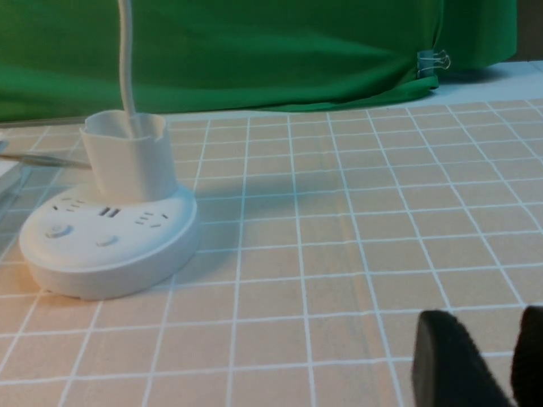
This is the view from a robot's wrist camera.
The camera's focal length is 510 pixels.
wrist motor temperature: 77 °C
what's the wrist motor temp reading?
The wrist motor temperature reads 77 °C.
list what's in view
A white round-based device with a cable or rod rising from its top, a gridded surface, a green cloth, a metal binder clip, part of a white object at the left edge and dark gripper fingers.
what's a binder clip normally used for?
holding sheets or fabric together
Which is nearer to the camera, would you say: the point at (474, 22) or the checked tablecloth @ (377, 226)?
checked tablecloth @ (377, 226)
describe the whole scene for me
A white round-based device with a cup-like holder on top stands at the left of a surface marked with a white grid. A green cloth hangs across the back with a metal clip on its edge. Dark gripper fingers poke in at the lower right.
